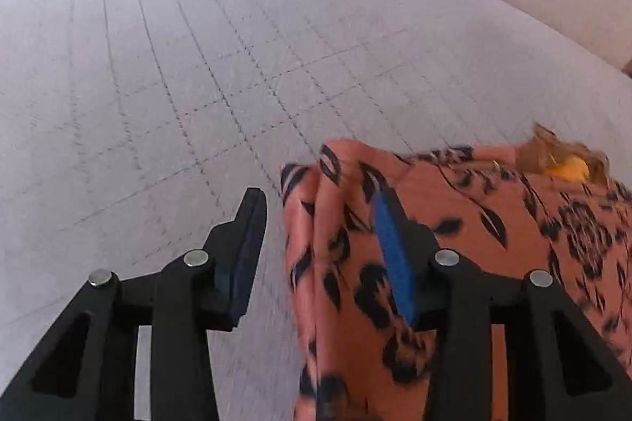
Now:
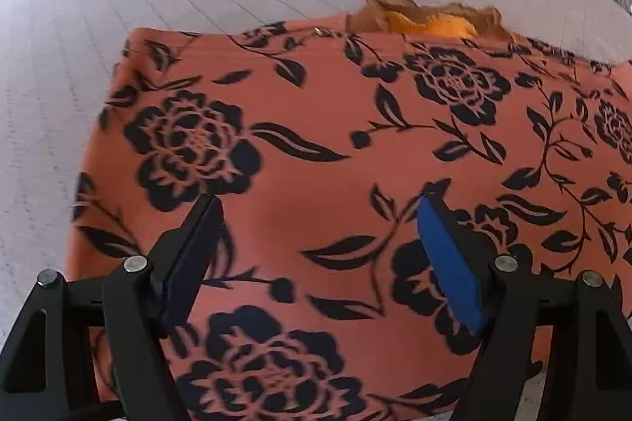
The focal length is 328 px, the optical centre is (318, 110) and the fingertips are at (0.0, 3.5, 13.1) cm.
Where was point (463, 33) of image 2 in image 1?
[581, 176]
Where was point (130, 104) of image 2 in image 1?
[350, 257]
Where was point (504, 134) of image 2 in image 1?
[605, 287]
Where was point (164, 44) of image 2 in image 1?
[378, 171]
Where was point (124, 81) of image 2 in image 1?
[335, 218]
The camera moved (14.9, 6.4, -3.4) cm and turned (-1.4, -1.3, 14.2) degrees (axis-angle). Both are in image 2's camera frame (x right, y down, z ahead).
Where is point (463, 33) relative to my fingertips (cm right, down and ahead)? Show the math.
In image 1: (581, 176)
Lens distortion: too large to triangulate
Estimated depth ≈ 27.7 cm
Right of the camera ≈ 13.4 cm
Down from the camera ≈ -7.1 cm
From the fingertips = (right, down, depth) - fingertips = (13.4, -7.1, 27.7) - (0.0, 3.5, 13.1) = (13.4, -10.6, 14.6) cm
Between the fingers? no
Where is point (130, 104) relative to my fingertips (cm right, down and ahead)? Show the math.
In image 1: (350, 257)
Lens distortion: too large to triangulate
Estimated depth ≈ 17.4 cm
Right of the camera ≈ -11.3 cm
Down from the camera ≈ -0.3 cm
From the fingertips = (right, down, depth) - fingertips = (-11.3, -0.3, 17.4) - (0.0, 3.5, 13.1) = (-11.3, -3.8, 4.3) cm
Between the fingers? no
